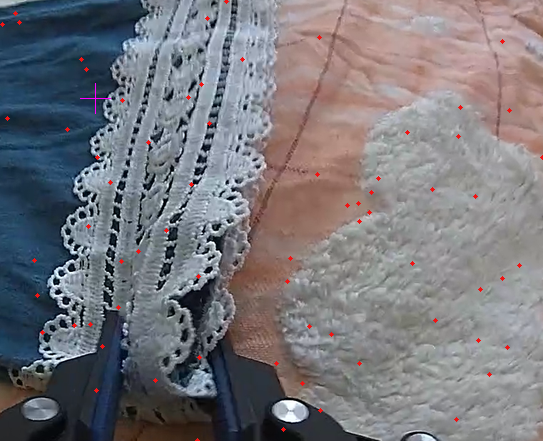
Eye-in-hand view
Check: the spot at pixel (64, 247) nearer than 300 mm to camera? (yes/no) Yes
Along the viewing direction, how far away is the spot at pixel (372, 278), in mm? 125 mm
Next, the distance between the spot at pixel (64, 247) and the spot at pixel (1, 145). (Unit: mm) 67 mm
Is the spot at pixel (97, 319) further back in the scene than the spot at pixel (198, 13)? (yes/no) No
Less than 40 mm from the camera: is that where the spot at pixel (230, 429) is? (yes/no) No
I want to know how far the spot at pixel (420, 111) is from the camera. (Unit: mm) 163 mm
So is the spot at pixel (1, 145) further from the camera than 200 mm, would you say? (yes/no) No
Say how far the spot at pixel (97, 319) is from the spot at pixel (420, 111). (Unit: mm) 138 mm
